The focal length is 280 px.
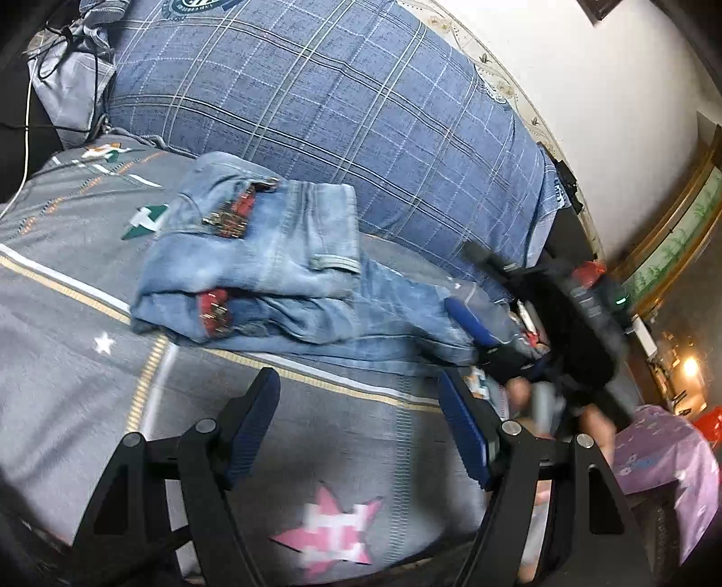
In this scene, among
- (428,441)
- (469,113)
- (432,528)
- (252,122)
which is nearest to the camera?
(432,528)

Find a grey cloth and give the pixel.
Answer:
(68, 68)

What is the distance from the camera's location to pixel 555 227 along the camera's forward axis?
66.5cm

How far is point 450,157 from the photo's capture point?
0.465 meters

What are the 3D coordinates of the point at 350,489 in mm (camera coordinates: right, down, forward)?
(-6, 146, 175)

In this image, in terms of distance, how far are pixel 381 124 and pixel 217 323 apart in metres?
0.411

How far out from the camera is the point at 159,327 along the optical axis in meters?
0.160

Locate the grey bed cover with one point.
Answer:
[68, 316]

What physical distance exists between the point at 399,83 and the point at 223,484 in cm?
53.6

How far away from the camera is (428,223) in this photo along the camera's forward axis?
52.1 cm

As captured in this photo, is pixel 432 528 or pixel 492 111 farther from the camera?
pixel 492 111

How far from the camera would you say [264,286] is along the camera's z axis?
0.170 m

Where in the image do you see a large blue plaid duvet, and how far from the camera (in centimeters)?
[339,100], 35.7 centimeters

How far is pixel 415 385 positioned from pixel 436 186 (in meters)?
0.377

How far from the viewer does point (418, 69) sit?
0.360 meters

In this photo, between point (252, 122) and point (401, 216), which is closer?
point (252, 122)

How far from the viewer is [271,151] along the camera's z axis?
37.0 cm

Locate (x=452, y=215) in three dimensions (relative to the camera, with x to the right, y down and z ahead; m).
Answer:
(0.193, -0.171, 0.528)

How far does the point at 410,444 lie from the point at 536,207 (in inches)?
26.38

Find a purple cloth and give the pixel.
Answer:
(664, 456)

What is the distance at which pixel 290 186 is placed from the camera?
0.227m
